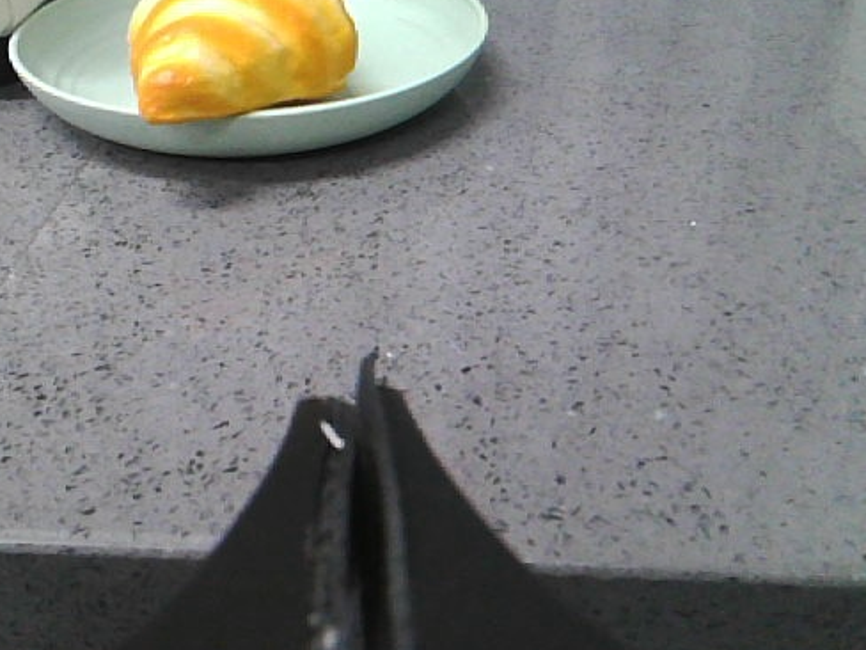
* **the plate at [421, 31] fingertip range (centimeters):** 31
